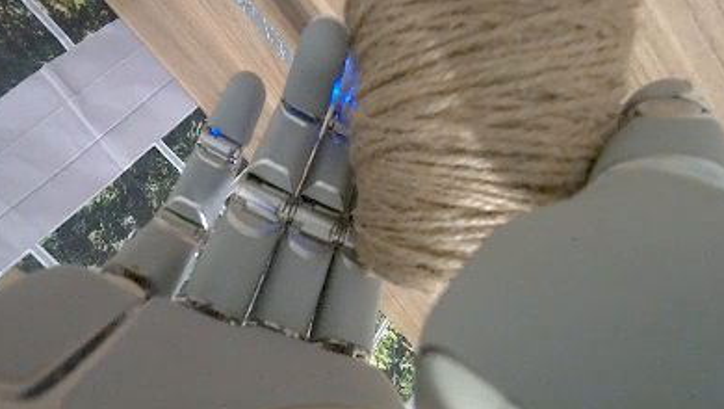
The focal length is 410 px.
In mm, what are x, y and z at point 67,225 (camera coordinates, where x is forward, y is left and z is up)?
(495, 378, -25)

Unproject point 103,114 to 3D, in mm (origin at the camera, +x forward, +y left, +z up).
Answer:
(541, 356, 114)

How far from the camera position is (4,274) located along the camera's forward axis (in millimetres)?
451

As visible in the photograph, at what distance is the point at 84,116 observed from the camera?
52.9 centimetres

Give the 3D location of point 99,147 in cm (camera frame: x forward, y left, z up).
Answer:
(53.2, 35.7, 7.1)

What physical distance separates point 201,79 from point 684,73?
50.1 centimetres

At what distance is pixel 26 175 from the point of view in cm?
48.5

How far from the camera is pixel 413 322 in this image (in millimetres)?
654

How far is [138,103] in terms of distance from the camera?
0.567 metres

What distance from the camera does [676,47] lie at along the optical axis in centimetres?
22.4

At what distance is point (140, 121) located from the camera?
0.564 meters

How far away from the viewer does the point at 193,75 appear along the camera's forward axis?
54.9 cm

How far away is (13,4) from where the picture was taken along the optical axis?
1.658 feet

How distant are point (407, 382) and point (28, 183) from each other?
0.631 meters

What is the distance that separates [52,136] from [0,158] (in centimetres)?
6.2
